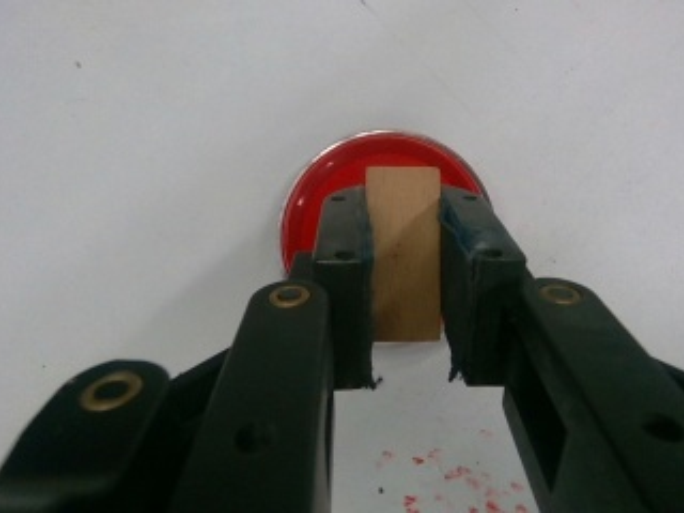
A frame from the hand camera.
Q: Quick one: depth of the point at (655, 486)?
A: approx. 4.1 cm
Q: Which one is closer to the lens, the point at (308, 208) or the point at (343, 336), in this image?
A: the point at (343, 336)
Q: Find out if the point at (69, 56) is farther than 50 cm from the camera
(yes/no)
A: no
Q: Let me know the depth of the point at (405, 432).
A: approx. 17.4 cm
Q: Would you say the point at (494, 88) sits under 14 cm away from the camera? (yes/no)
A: no
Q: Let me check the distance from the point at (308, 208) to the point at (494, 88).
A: approx. 8.7 cm
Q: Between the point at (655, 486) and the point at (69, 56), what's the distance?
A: approx. 25.6 cm
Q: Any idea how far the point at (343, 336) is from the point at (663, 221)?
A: approx. 14.9 cm
